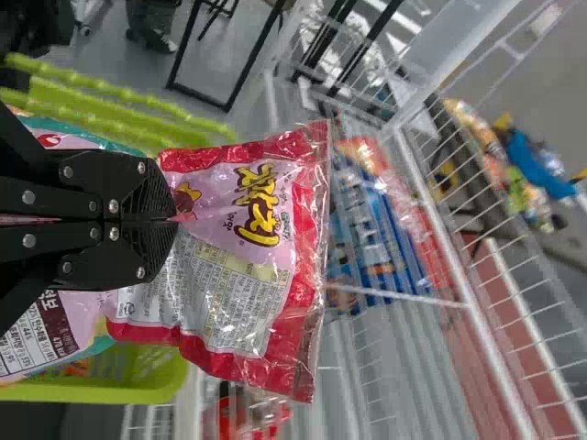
Next: depth of point <565, 55> minus depth of point <441, 279>.
a. 113.6 cm
b. 77.2 cm
a
Please report the distance between the lens and point <412, 269>.
a. 47.6 cm
b. 25.8 cm
a
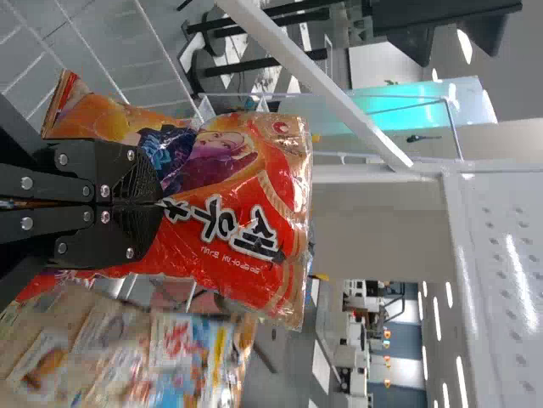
Next: depth of point <186, 16> minus depth of point <288, 252>.
a. 320.3 cm
b. 206.8 cm
b
Please report the distance between the lens and point <369, 239>.
a. 356.0 cm
b. 195.8 cm
c. 647.4 cm
b
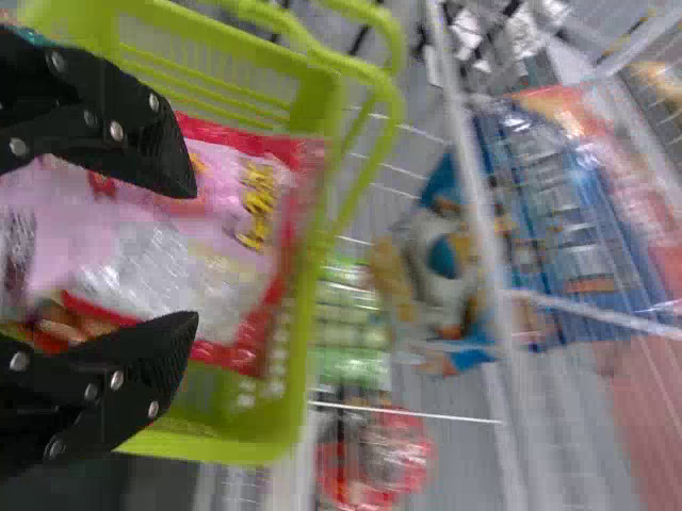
Next: depth of point <501, 221> minus depth of point <502, 338>.
a. 103.1 cm
b. 60.7 cm
c. 35.7 cm
d. 21.0 cm
d
Please report the distance between the lens and point <493, 287>.
a. 21.0 cm
b. 10.2 cm
a
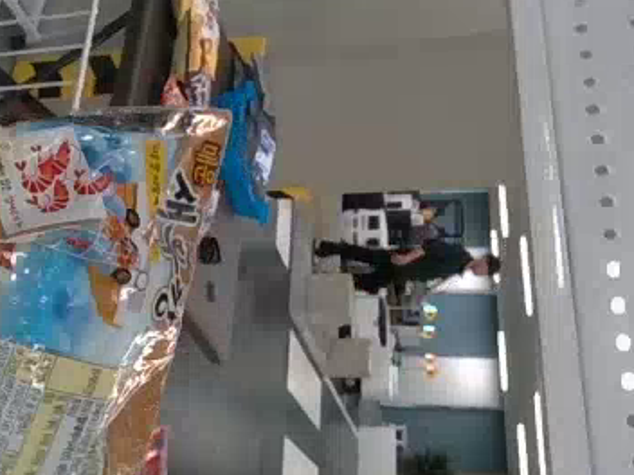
Please report the distance between the lens and point <616, 456>.
a. 17.8 cm
b. 29.3 cm
c. 10.8 cm
d. 48.2 cm
b
